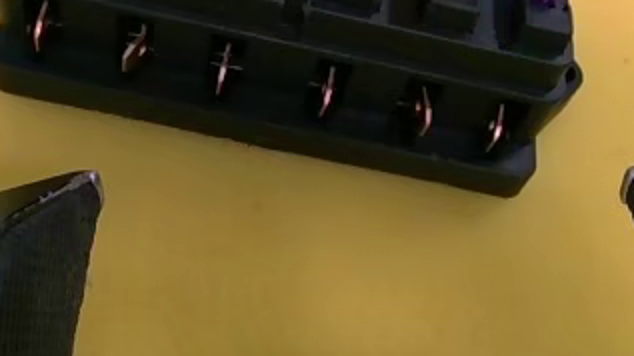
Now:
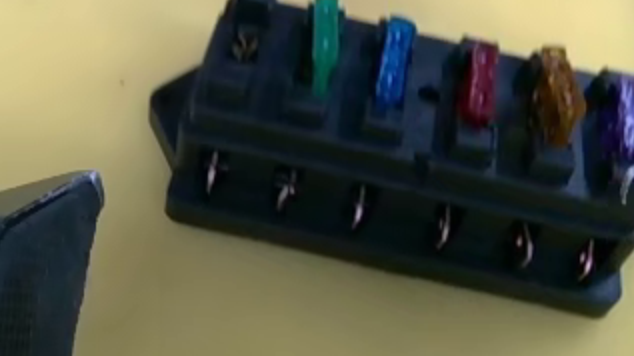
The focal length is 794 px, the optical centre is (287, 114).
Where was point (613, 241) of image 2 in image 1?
[526, 102]
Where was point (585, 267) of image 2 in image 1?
[493, 135]
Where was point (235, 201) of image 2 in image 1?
[70, 61]
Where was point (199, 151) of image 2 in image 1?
out of view
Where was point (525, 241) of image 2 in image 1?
[423, 106]
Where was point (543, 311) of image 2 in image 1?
[444, 189]
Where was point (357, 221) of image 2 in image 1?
[220, 84]
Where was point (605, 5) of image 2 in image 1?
out of view
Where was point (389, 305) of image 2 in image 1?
[262, 185]
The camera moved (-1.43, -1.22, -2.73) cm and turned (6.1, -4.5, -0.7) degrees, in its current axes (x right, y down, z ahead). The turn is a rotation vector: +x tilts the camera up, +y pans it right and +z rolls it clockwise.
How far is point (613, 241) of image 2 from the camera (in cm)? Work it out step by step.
In image 1: (526, 102)
Lens distortion: small
Corrected for the turn = (526, 102) rotated by (-6.1, 4.5, 0.7) degrees = (597, 191)
Disparity in y = 191 − 241 = -50 px
Pixels from centre = 191 − 114 = 77 px
Depth = (focal length × move down − pixels from centre × move ahead) ÷ disparity = (794 × (-1.22) − 77 × (-2.73)) ÷ (-50) = (-968.68 − (-210.21)) ÷ (-50) = -758.47 ÷ (-50) = 15.2 cm
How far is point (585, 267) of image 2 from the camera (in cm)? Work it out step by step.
In image 1: (493, 135)
Lens distortion: small
Corrected for the turn = (493, 135) rotated by (-6.1, 4.5, 0.7) degrees = (562, 225)
Disparity in y = 225 − 267 = -42 px
Pixels from centre = 225 − 114 = 111 px
Depth = (focal length × move down − pixels from centre × move ahead) ÷ disparity = (794 × (-1.22) − 111 × (-2.73)) ÷ (-42) = (-968.68 − (-303.03)) ÷ (-42) = -665.65 ÷ (-42) = 15.8 cm
